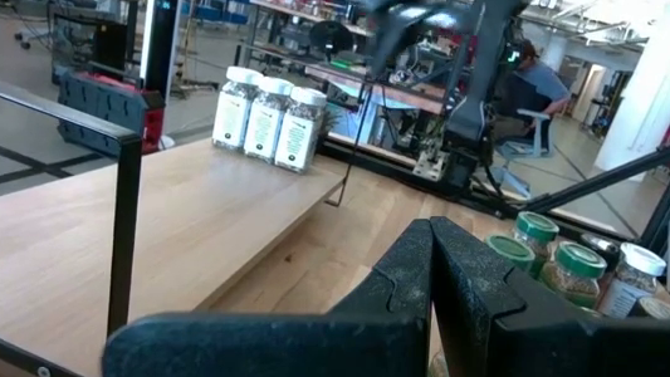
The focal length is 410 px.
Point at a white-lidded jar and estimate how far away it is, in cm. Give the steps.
Position in the image: (236, 96)
Edges: (223, 147), (246, 69)
Size in the image = √((246 - 223)² + (147 - 69)²) = 81 px
Real size ≈ 11.0 cm
Depth = focal length × real size / size in the image = 410 × 11.0 / 81 = 55.7 cm
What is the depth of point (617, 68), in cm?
410.4
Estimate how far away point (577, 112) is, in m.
4.333
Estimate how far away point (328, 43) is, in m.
3.513
